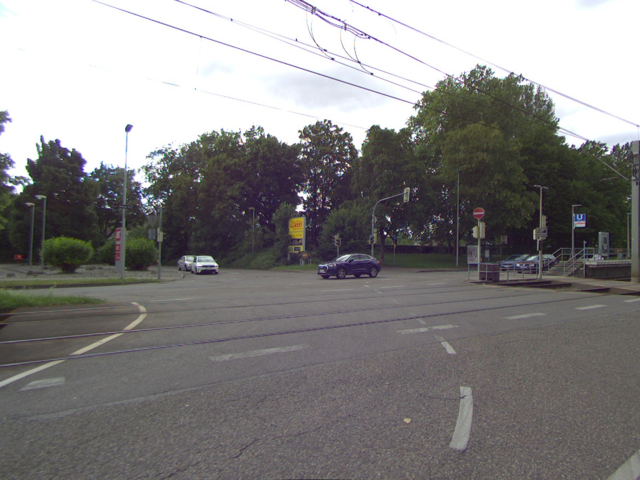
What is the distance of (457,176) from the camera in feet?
146

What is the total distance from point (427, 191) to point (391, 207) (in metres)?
4.16

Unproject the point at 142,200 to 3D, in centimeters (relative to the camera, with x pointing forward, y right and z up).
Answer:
(6781, -3072, 654)

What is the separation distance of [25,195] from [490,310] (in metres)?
47.3

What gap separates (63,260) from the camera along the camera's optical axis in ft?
85.5

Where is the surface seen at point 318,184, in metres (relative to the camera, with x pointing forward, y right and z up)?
(49.66, -0.24, 6.77)

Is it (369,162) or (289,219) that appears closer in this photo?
(289,219)

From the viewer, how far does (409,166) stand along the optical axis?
41.3m

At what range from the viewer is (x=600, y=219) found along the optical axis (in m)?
49.1

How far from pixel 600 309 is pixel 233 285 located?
433 inches

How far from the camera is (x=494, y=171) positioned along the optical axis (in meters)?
42.7

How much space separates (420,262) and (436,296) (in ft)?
97.2

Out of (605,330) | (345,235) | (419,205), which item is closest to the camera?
(605,330)

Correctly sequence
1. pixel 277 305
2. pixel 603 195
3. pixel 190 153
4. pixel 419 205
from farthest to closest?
pixel 190 153 > pixel 603 195 > pixel 419 205 > pixel 277 305

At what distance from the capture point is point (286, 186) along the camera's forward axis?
4904 cm

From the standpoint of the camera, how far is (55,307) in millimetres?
8301

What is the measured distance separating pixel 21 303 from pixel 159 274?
1542 cm

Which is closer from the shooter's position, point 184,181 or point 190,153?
point 184,181

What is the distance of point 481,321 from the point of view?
297 inches

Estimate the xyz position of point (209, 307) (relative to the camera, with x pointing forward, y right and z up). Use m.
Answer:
(8.43, -2.37, -1.40)

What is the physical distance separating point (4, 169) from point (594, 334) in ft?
75.8

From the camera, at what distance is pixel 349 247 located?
3770 cm

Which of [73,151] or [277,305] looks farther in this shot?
[73,151]
